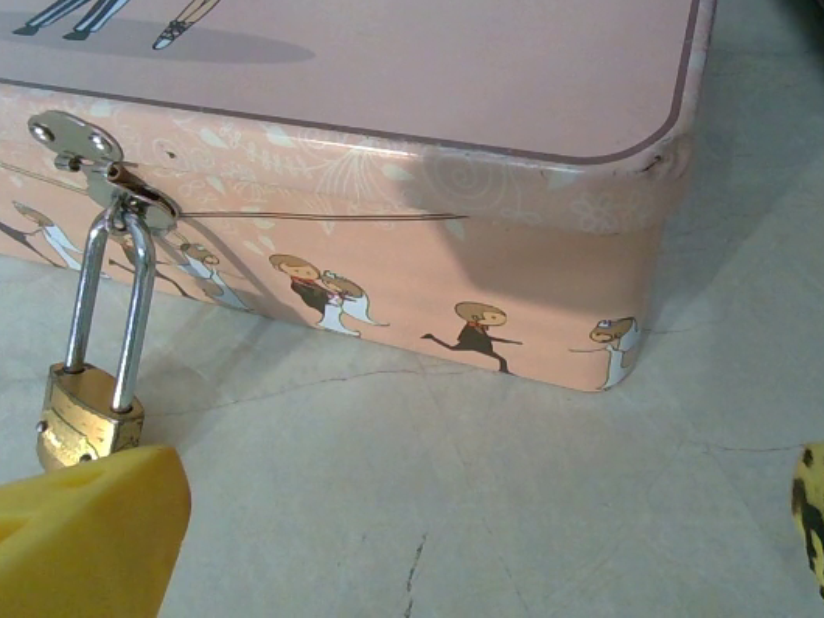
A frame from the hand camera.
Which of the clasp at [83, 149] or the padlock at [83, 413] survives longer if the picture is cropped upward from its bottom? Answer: the clasp
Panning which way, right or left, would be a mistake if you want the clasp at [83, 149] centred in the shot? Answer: right
